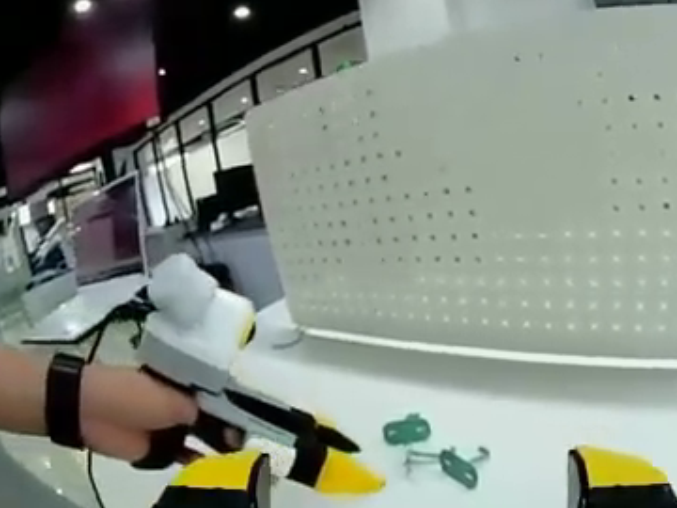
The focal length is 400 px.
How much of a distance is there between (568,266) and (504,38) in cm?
24.1

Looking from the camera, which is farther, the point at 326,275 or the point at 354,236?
the point at 326,275

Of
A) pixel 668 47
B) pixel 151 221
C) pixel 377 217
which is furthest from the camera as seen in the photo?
pixel 151 221

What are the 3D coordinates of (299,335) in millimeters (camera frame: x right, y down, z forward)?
(-66, 134, 649)

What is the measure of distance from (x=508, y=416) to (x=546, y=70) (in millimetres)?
337

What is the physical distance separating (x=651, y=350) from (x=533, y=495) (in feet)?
0.71

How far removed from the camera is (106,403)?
0.701 ft

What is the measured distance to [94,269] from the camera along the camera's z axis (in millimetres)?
880

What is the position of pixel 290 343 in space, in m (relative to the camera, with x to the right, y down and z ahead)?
(-0.080, 0.142, 0.629)

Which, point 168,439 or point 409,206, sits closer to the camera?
point 168,439

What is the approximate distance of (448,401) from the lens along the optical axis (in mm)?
386

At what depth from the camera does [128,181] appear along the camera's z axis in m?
0.81

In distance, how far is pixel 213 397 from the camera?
0.759ft

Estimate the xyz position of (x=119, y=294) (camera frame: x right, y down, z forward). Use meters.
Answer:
(-0.490, 0.081, 0.781)

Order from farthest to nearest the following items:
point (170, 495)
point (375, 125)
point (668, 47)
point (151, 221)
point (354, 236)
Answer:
point (151, 221), point (354, 236), point (375, 125), point (668, 47), point (170, 495)

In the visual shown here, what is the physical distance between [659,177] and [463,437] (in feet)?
1.00

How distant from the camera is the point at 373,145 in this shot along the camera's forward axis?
1.513 feet

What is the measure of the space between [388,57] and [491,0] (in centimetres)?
267.9

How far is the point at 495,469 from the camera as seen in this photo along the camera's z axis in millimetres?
272

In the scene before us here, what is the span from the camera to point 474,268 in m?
0.42

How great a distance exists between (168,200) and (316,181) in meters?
5.90

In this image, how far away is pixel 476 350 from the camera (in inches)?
18.38
